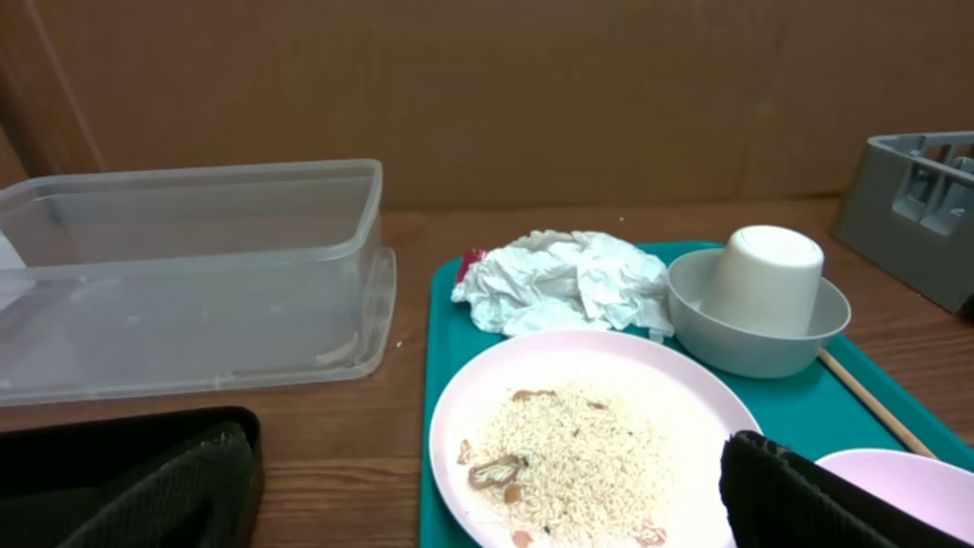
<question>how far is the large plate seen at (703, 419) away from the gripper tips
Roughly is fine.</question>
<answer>0.24 metres</answer>
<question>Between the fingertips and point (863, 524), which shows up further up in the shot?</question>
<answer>the fingertips</answer>
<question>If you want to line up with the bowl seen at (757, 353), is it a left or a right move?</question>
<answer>right</answer>
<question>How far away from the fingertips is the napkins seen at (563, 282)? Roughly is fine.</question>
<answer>0.31 metres</answer>
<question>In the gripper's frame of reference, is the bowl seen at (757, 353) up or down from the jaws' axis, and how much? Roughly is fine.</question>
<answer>0.11 metres down</answer>
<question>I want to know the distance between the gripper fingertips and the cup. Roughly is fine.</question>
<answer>0.28 metres</answer>
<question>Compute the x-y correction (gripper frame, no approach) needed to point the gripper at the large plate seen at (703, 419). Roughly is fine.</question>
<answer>0.13 metres to the right; 0.13 metres down</answer>
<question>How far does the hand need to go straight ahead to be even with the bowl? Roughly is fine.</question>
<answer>0.19 metres</answer>
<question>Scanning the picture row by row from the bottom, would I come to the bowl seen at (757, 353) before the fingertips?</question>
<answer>no</answer>
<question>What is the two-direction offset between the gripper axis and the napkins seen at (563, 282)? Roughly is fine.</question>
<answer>0.06 metres to the right; 0.11 metres down</answer>
